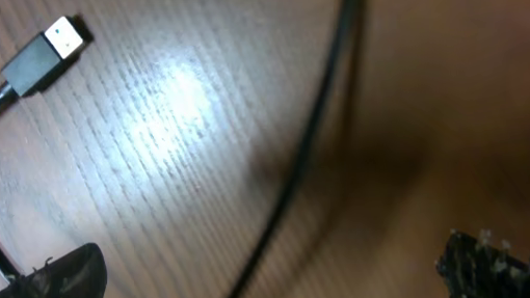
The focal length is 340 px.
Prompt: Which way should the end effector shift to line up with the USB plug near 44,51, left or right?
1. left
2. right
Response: 1

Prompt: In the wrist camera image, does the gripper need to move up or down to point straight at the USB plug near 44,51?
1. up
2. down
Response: 1

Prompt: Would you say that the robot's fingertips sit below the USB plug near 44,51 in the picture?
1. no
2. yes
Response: 2

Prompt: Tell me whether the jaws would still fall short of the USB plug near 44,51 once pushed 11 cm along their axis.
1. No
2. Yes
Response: 1

